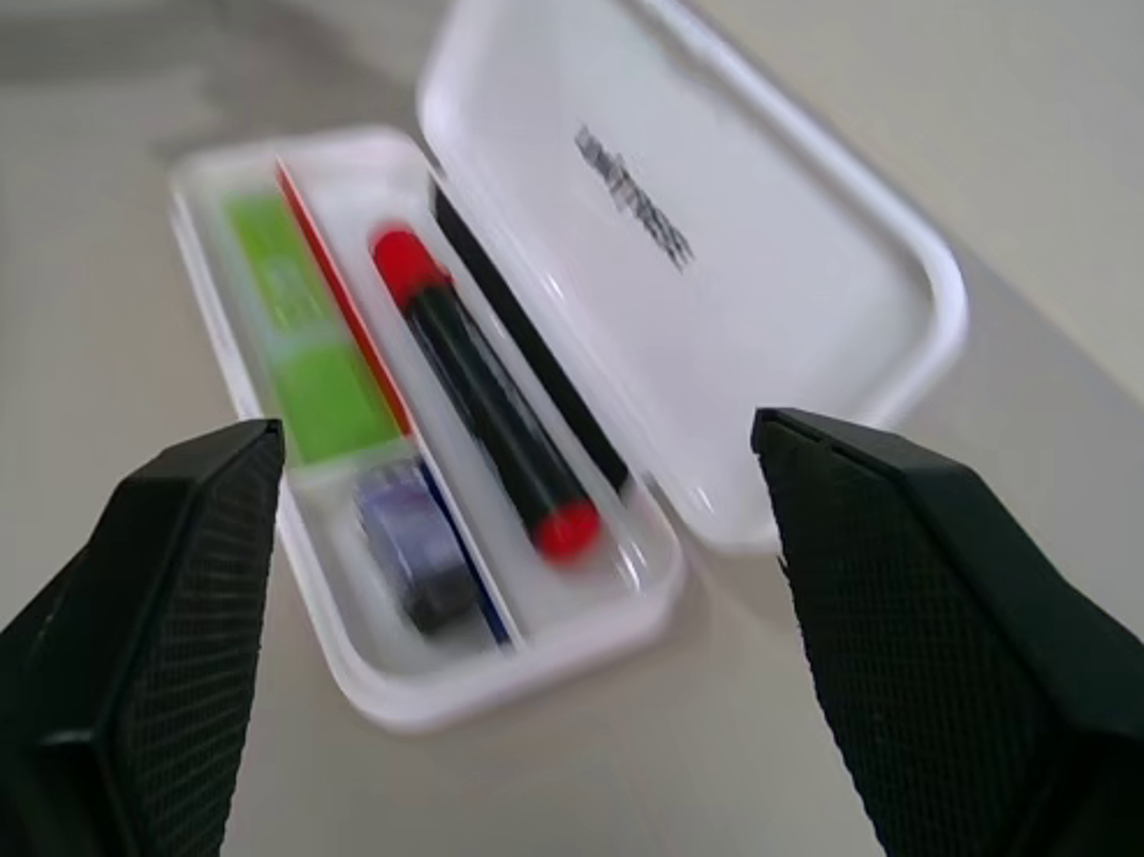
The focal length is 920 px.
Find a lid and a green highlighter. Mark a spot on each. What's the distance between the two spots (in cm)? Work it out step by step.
Lid: at (705, 258), depth ≈ 24.6 cm
Green highlighter: at (334, 411), depth ≈ 25.9 cm
Offset in the image plane ≈ 11.0 cm
Depth offset = 25.9 - 24.6 = 1.3 cm
Total distance = sqrt(offset in the image plane^2 + depth offset^2) = sqrt(11.0^2 + 1.3^2) = 11.1 cm
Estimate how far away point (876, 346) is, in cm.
20.3
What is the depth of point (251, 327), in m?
0.28
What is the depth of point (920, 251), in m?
0.19
